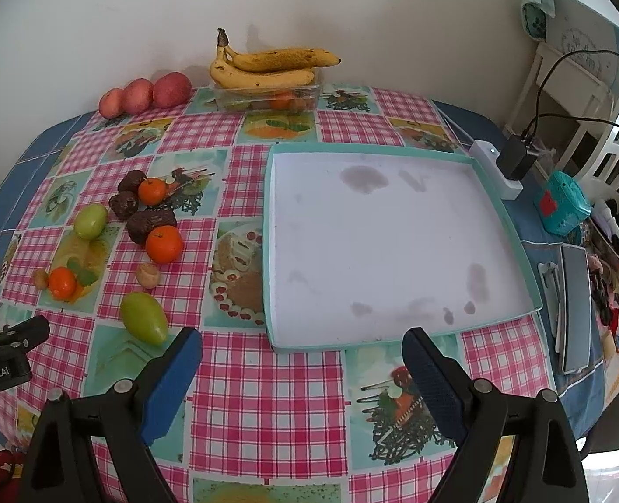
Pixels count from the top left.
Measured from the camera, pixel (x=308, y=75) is 37.0 cm away.
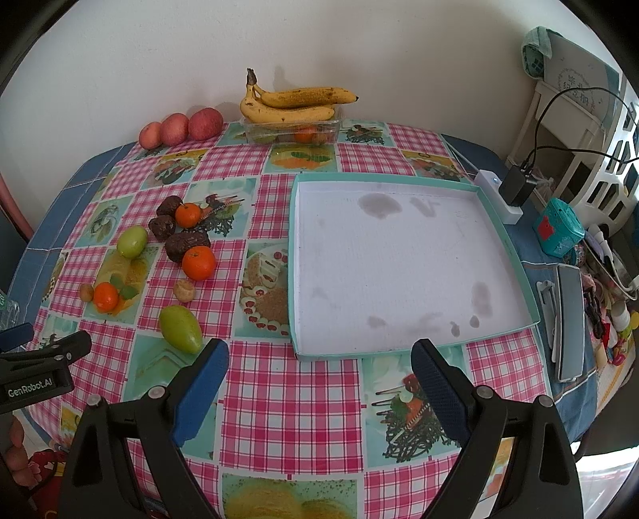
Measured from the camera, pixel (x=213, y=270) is 25.0 cm away.
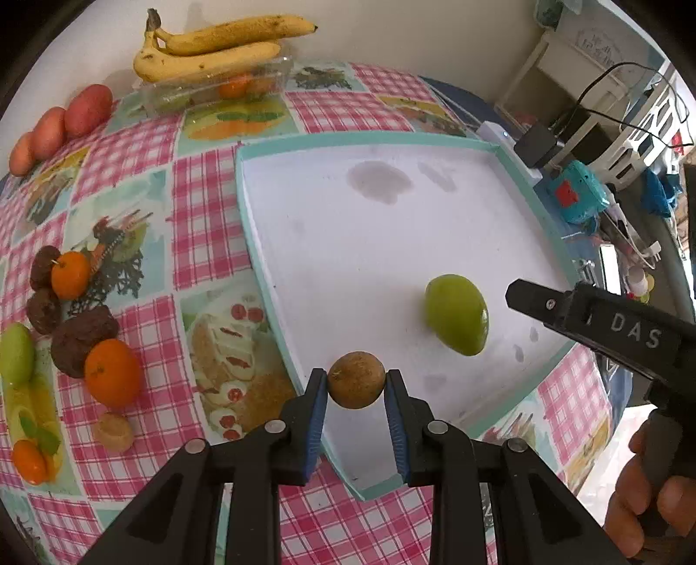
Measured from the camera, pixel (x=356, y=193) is 19.5 cm away.
